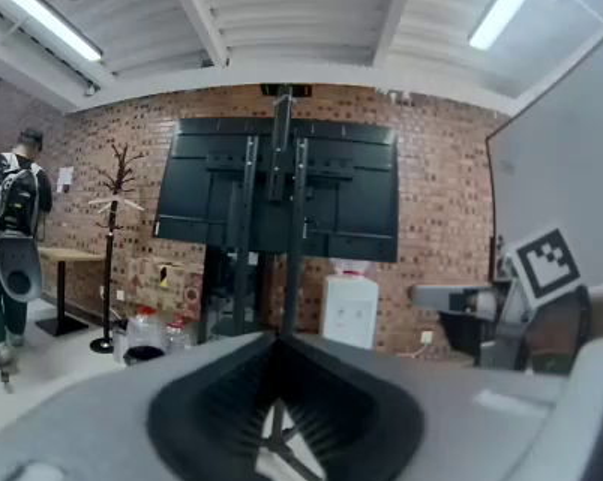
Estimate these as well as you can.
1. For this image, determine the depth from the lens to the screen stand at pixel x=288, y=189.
~0.940 meters
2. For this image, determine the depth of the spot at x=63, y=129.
~1.691 meters
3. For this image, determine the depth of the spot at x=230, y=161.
~0.901 meters
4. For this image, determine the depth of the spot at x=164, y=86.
~1.695 meters
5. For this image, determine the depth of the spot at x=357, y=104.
~1.656 meters
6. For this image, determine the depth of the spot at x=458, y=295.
~0.219 meters
